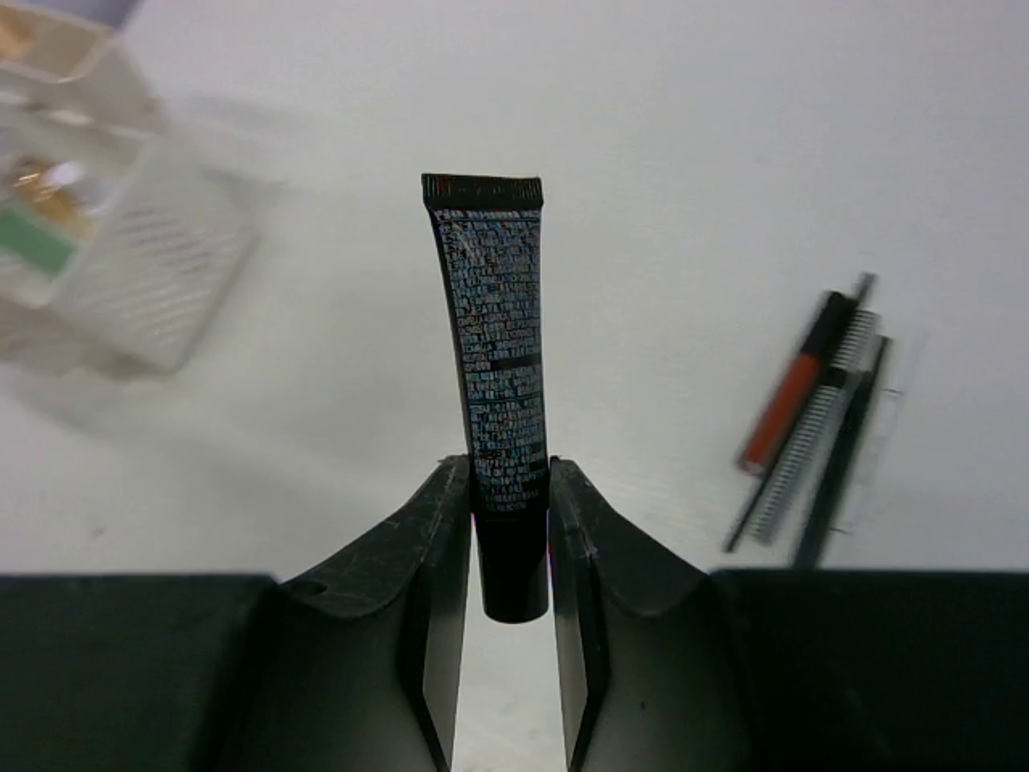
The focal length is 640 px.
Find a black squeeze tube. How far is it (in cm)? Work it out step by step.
Location: (484, 217)
Edges: (482, 178), (490, 617)
Size in pixels = √((490 − 482)² + (617 − 178)²) = 439 px
Physical size ≈ 9.6 cm
Distance from the camera = focal length × physical size / size in pixels = 640 × 9.6 / 439 = 14.0 cm
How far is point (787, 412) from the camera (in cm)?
30.6
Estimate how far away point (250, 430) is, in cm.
39.8
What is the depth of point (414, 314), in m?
0.395
